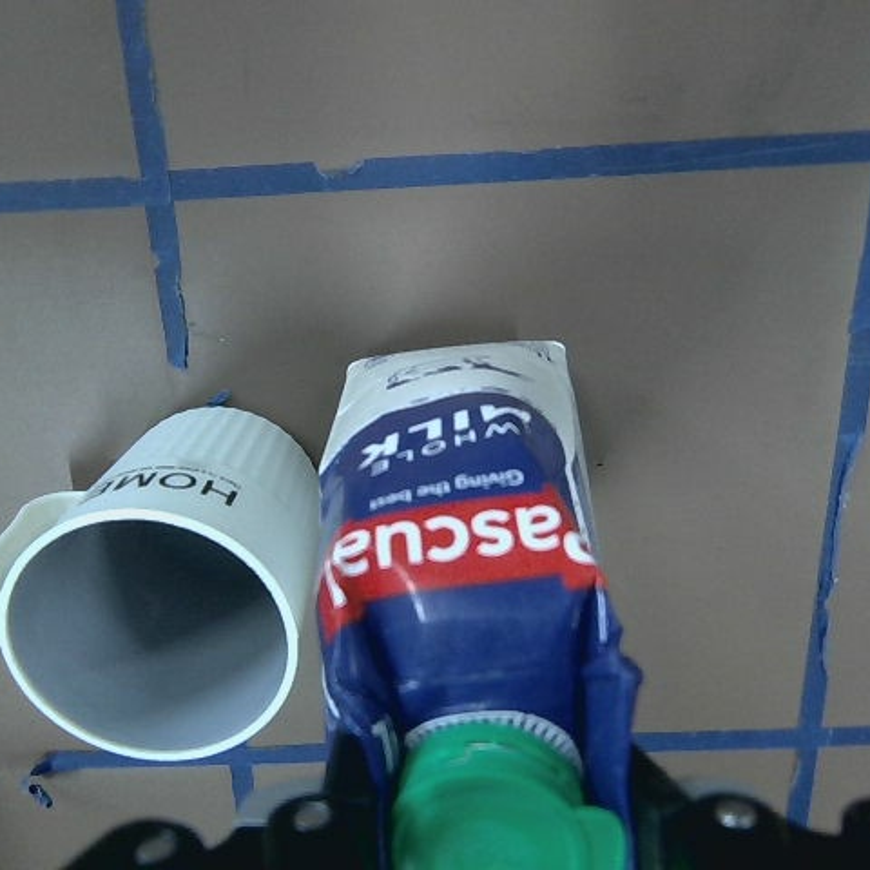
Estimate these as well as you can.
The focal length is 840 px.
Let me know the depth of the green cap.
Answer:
Approx. 4.8 inches.
